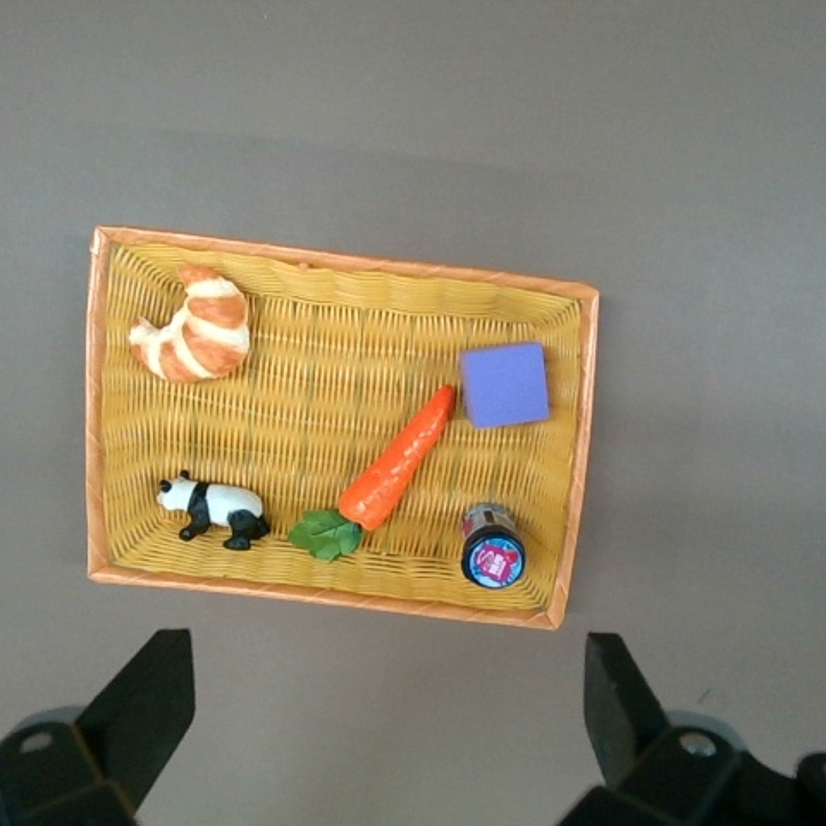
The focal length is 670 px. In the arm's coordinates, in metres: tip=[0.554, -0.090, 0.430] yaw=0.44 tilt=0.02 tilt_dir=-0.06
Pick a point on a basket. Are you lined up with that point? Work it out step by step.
Basket: at (358, 336)
Spot straight below the gripper: (408, 448)
Gap right in the picture ≈ -0.041 m
Gap up in the picture ≈ 0.094 m
Picture right, in the arm's axes = (cos(yaw), sin(yaw)) = (cos(0.44), sin(0.44)) = (0.905, 0.426)
Picture up, in the arm's axes = (-sin(yaw), cos(yaw)) = (-0.426, 0.905)
Move = gap right · picture right + gap up · picture up = -0.041 · (0.905, 0.426) + 0.094 · (-0.426, 0.905) = (-0.077, 0.068) m
Target = tip + move = (0.554, -0.090) + (-0.077, 0.068) = (0.477, -0.022) m
Distance to move = √((-0.077)² + 0.068²) = 0.103 m
Lined up (within 0.02 m)? 0.103 ≥ 0.02, so no
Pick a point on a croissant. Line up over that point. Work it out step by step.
Croissant: at (205, 339)
Spot straight below the gripper: (408, 448)
Gap right in the picture ≈ -0.157 m
Gap up in the picture ≈ 0.093 m
Picture right, in the arm's axes = (cos(yaw), sin(yaw)) = (cos(0.44), sin(0.44)) = (0.905, 0.426)
Picture up, in the arm's axes = (-sin(yaw), cos(yaw)) = (-0.426, 0.905)
Move = gap right · picture right + gap up · picture up = -0.157 · (0.905, 0.426) + 0.093 · (-0.426, 0.905) = (-0.182, 0.017) m
Target = tip + move = (0.554, -0.090) + (-0.182, 0.017) = (0.372, -0.073) m
Distance to move = √((-0.182)² + 0.017²) = 0.183 m
Already lined up (within 0.02 m)? 0.183 ≥ 0.02, so no
